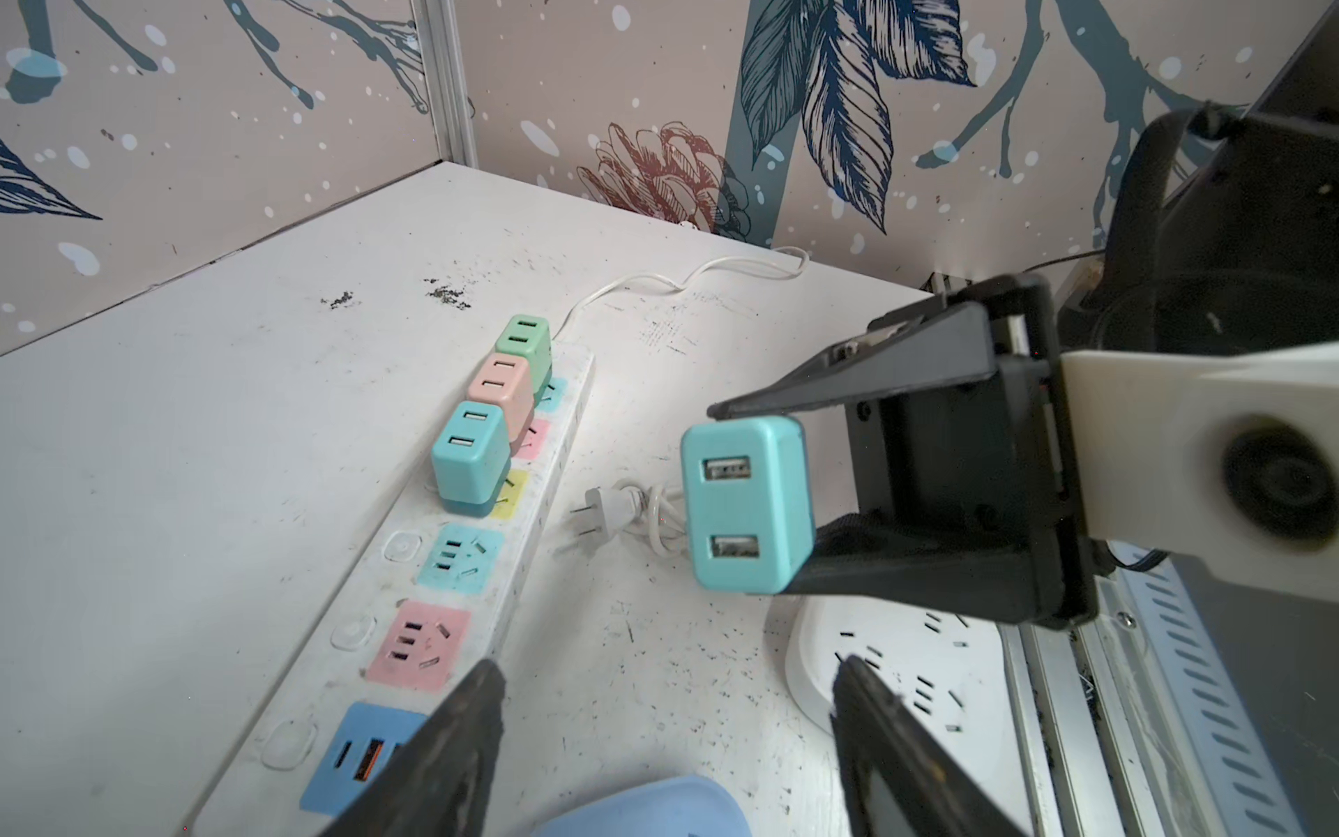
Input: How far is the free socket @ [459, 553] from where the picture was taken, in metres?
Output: Around 0.248m
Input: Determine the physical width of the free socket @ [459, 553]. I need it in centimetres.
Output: Around 3.5cm
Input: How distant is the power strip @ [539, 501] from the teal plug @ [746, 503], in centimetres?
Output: Around 19.1cm
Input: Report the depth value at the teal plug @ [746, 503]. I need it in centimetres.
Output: Around 11.5cm
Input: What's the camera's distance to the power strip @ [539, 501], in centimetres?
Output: Around 27.8cm
